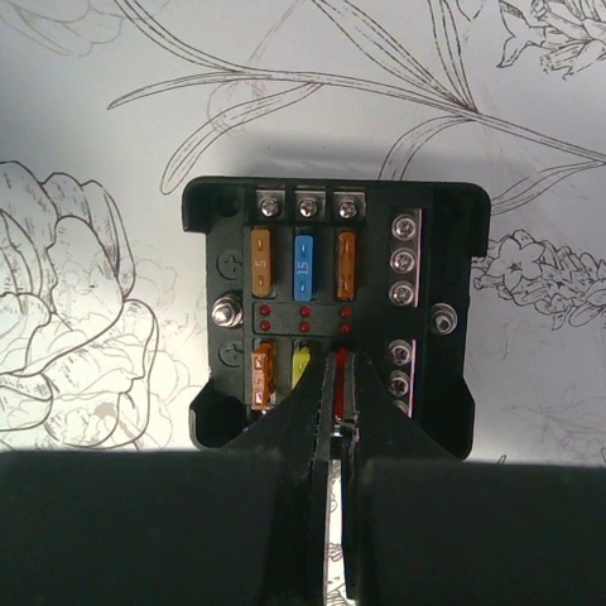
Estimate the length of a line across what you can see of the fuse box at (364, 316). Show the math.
Actual size ≈ 8.1 cm
Edge pixels: (207, 311), (466, 320)
Apparent size = √((466 - 207)² + (320 - 311)²) = 259 px
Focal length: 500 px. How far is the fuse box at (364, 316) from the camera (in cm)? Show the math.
Distance = focal length × actual size / apparent size = 500 × 8.1 / 259 = 15.6 cm
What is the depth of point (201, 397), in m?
0.155
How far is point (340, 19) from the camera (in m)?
0.162
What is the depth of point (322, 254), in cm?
15.0
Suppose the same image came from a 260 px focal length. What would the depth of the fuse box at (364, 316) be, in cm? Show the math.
Distance = focal length × actual size / apparent size = 260 × 8.1 / 259 = 8.1 cm
